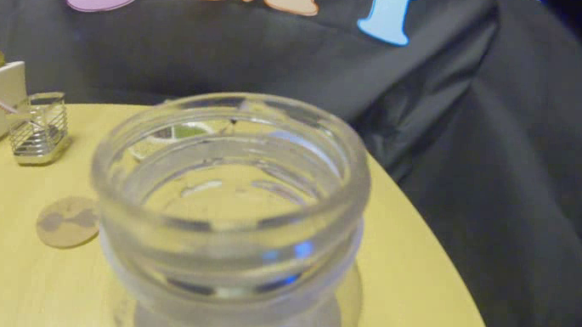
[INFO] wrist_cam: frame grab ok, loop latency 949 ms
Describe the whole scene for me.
A clear jar with an open top stands close to the camera on a pale yellow table with a curved edge. A flat round brown disc and a small metal wire basket sit to the left. Dark fabric hangs behind the table, with parts of colourful shapes along the top.

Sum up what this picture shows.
An open clear jar on a light yellow table, with a small wire basket and a brown disc nearby and dark cloth behind.

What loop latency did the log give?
The log gave a loop latency of 949 ms.

Depth-wise, how much farther is the spot at [470, 230] than the spot at [88, 175] (centimeters)?
around 35.1cm

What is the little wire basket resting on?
the yellowish tabletop

So how far away from us is the round brown coaster at pixel [67, 222] in this picture (centimeters)?
around 22.6cm

depth of the spot at [430, 115]
I need it in centimeters.
around 76.8cm

what is distance of the wooden table at pixel [31, 314] to the camera
I need it in centimeters.
around 12.5cm

